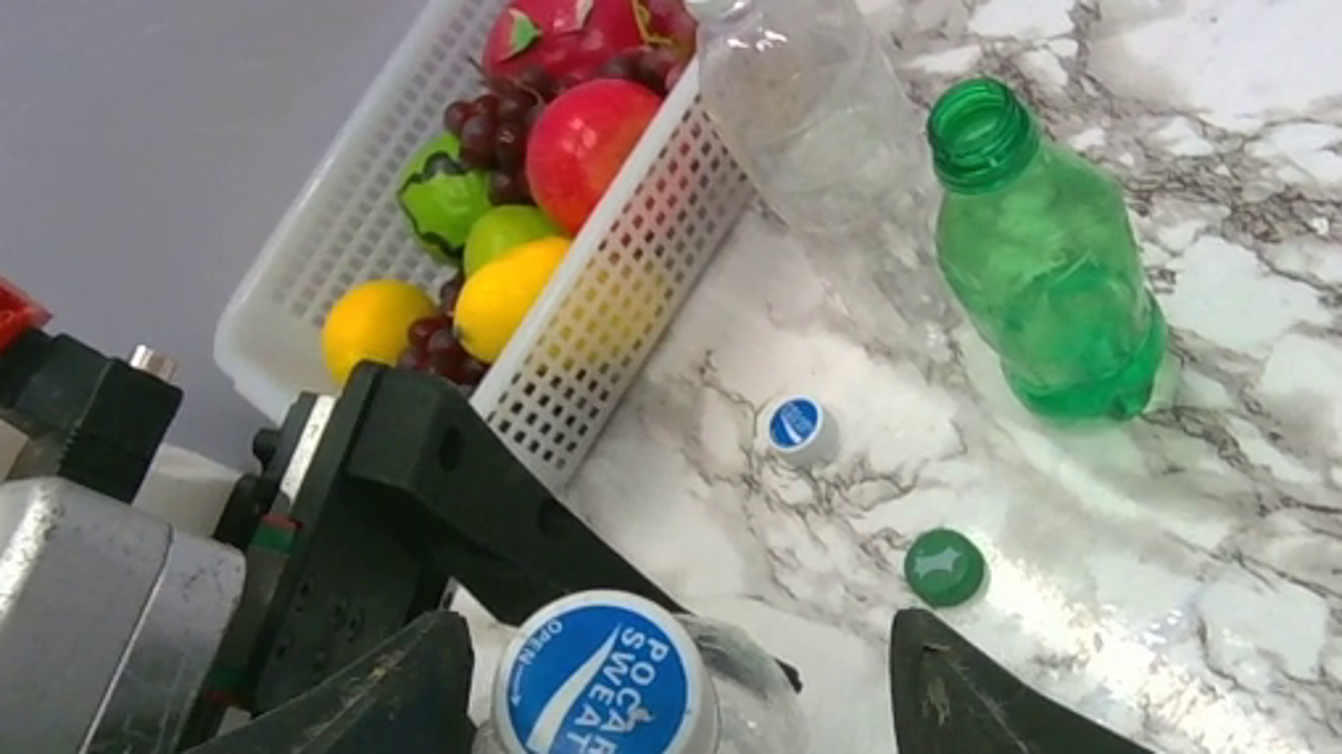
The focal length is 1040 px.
Estimate the camera's range to the green cap near (942, 562). (in millimetres) Number only.
=> 407
Not the length, the width: how wide is the green cap near (942, 562), in millimetres? Number only.
=> 30
What's the distance between the green cap near (942, 562) and the green bottle near (1032, 230), in millimetres? Number only.
=> 141
Which is farther out, the white basket near (649, 238) or the blue-and-white cap near (602, 699)?
=> white basket
Tell me how far into the scene the green bottle near (1032, 230) sits, measured from the camera. (in millimetres) Number only.
=> 314
Jaw opening for the green bottle near (1032, 230), in millimetres? Number only.
=> 58
